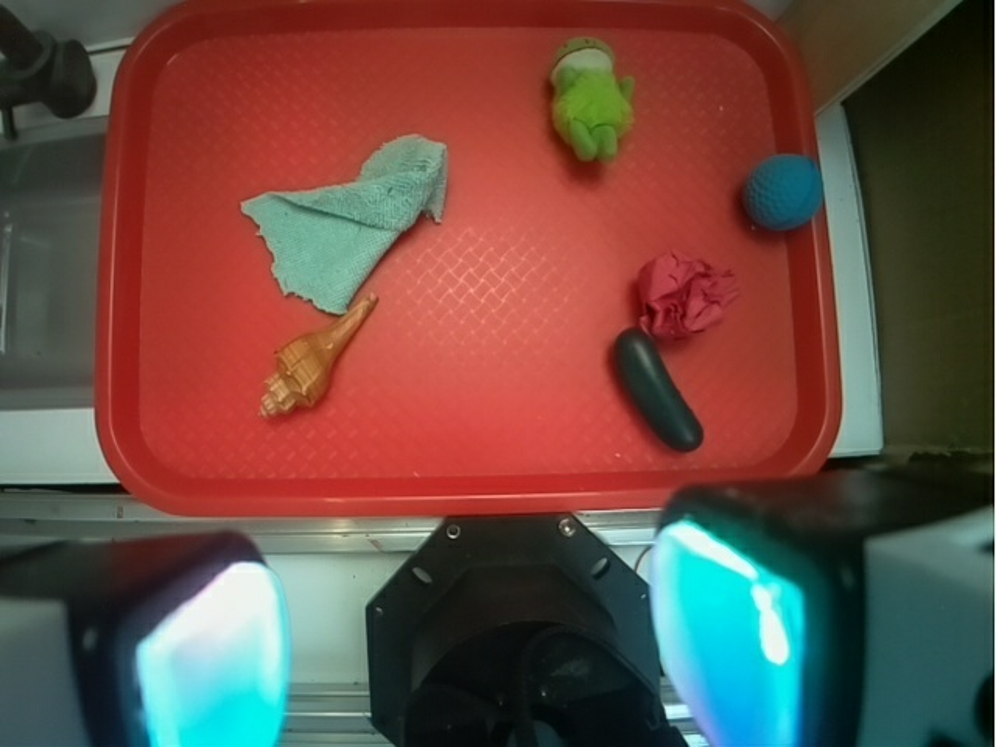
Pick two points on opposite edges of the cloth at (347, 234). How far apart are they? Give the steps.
Physical size ≈ 10.2 cm
Endpoints: (272, 265), (444, 195)
Size in pixels = √((444 − 272)² + (265 − 195)²) = 186 px
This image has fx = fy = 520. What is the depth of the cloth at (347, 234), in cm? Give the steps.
Distance from the camera = focal length × physical size ÷ size in pixels = 520 × 10.2 ÷ 186 = 28.5 cm
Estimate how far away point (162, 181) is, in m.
0.28
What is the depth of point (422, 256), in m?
0.28
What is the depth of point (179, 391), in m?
0.28
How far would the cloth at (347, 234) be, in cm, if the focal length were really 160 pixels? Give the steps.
Distance from the camera = focal length × physical size ÷ size in pixels = 160 × 10.2 ÷ 186 = 8.8 cm
